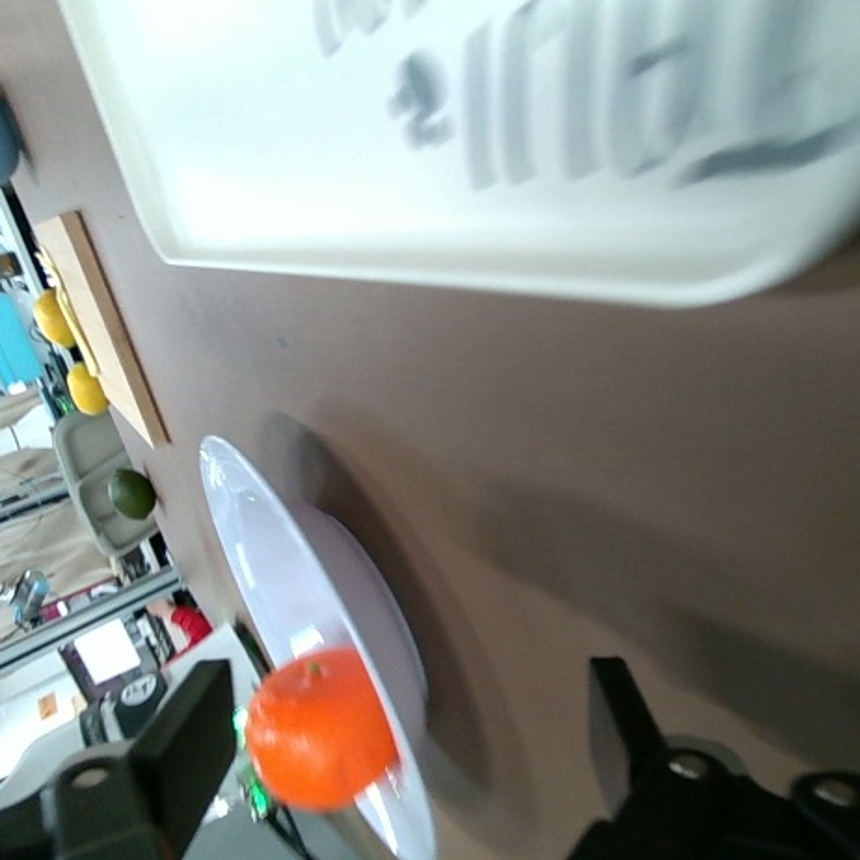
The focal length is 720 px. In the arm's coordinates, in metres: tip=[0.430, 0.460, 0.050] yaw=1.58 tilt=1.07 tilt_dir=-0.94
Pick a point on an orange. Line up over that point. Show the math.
Orange: pixel (319, 734)
Where the gripper would land: (577, 577)
Offset right in the picture ≈ -0.082 m
Offset up in the picture ≈ -0.142 m
Picture right, in the arm's axes = (cos(yaw), sin(yaw)) = (cos(1.58), sin(1.58)) = (-0.009, 1.000)
Picture up, in the arm's axes = (-sin(yaw), cos(yaw)) = (-1.000, -0.009)
Move = offset right · picture right + offset up · picture up = -0.082 · (-0.009, 1.000) + (-0.142) · (-1.000, -0.009) = (0.143, -0.081) m
Goal = tip + move = (0.430, 0.460) + (0.143, -0.081) = (0.573, 0.379) m
Distance to move = √(0.143² + (-0.081)²) = 0.164 m
Lined up before the move (within 0.02 m)? 0.164 ≥ 0.02, so no
